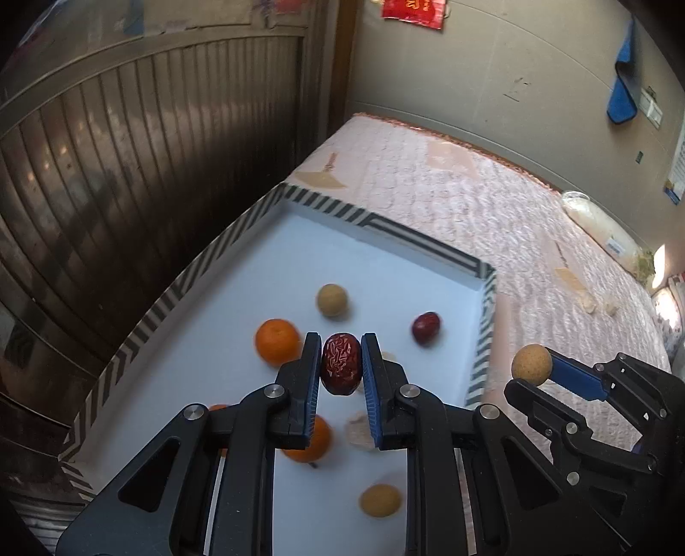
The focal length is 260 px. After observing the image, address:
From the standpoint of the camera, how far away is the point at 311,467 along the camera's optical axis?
0.447 feet

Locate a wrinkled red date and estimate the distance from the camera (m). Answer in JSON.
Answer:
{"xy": [341, 364], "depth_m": 0.106}

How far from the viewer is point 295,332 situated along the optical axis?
173mm

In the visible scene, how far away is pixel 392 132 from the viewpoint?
47.8cm

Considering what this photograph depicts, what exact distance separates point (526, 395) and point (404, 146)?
456 mm

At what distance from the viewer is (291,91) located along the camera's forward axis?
17.88 inches

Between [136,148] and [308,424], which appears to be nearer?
[308,424]

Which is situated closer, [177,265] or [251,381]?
[251,381]

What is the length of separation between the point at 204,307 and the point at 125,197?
156 millimetres

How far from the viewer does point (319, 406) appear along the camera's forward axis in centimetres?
16.3

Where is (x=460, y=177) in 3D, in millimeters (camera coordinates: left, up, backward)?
(-206, 174, -392)

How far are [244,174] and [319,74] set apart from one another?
0.365 meters

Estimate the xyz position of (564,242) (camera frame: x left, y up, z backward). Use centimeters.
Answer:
(-39.8, 6.6, -33.6)

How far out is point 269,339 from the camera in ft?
0.532

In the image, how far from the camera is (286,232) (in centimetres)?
25.8

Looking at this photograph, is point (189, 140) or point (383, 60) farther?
point (383, 60)

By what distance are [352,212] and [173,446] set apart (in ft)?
0.747

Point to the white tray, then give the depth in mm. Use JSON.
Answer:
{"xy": [274, 248], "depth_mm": 243}

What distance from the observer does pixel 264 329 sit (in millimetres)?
166
